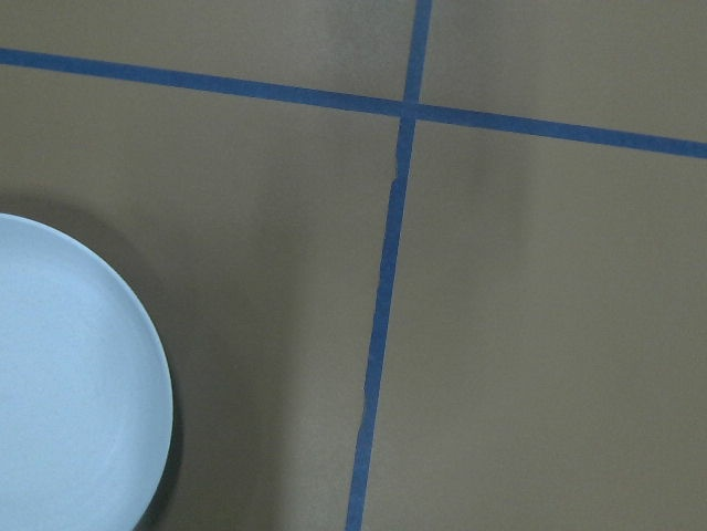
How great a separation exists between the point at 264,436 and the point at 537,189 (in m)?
0.234

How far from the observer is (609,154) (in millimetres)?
325

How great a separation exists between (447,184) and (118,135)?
0.690 feet

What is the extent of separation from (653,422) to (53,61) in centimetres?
44.6

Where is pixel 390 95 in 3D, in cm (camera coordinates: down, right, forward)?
(-10.6, 2.3, 32.4)

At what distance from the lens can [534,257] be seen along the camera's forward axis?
0.326 m

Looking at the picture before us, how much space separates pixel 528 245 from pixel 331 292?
129 mm

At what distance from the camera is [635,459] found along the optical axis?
0.328 m

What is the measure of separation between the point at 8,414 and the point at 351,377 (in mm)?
219

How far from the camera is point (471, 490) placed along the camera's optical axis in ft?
1.074

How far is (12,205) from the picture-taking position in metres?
0.323

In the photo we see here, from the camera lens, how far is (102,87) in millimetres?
322

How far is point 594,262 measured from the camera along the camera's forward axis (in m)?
0.326

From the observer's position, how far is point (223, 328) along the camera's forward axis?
32.5 centimetres

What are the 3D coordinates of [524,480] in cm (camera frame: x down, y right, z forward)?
(13.9, 10.9, 32.8)

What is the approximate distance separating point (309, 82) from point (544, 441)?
0.274 metres

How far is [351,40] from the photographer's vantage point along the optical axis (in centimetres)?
32.3

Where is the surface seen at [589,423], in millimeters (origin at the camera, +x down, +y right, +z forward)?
(102, 151, 328)
